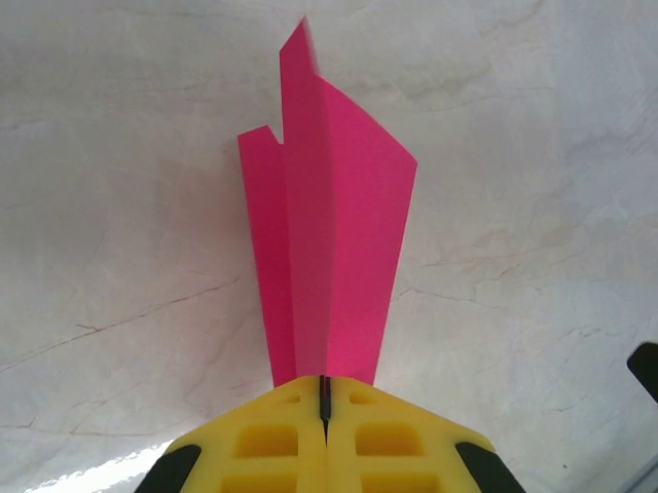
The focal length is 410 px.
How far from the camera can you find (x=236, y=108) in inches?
7.35

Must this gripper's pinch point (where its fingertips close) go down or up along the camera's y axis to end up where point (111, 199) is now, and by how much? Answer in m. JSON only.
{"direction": "up", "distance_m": 0.054}

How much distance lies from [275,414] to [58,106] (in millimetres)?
145

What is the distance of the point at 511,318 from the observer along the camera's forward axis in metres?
0.306

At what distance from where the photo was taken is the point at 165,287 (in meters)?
0.171

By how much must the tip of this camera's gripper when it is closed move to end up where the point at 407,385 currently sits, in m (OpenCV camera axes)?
(0.051, 0.050, 0.156)

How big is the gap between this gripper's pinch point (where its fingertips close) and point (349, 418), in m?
0.023

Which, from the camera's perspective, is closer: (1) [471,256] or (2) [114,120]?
(2) [114,120]

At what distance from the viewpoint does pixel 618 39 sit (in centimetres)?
39.2

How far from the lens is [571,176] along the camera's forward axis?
13.77 inches

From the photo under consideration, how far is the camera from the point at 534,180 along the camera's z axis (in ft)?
1.044

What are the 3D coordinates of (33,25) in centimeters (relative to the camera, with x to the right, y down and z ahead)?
(-10.5, -8.1, 14.5)

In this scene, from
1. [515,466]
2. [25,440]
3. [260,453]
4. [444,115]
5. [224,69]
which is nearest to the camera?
[260,453]

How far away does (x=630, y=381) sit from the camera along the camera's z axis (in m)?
0.424

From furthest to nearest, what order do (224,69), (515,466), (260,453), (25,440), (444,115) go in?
(515,466)
(444,115)
(224,69)
(25,440)
(260,453)

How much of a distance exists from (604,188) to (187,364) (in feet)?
1.324

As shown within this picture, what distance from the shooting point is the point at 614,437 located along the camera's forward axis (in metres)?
0.404

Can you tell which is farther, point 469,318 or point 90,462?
point 469,318

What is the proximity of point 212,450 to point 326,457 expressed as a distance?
18 mm

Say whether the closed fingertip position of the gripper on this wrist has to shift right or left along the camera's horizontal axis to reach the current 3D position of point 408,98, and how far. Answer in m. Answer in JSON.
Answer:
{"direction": "right", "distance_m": 0.051}

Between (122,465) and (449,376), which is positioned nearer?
(122,465)

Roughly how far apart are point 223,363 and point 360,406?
0.125 metres

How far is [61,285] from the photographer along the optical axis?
15.1 cm

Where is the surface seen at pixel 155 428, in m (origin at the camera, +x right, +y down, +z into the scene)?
(-0.071, 0.077, 0.170)

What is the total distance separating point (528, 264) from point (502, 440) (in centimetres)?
13.6

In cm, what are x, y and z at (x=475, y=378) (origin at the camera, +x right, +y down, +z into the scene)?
(10.8, 9.2, 28.4)

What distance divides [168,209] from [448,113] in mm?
189
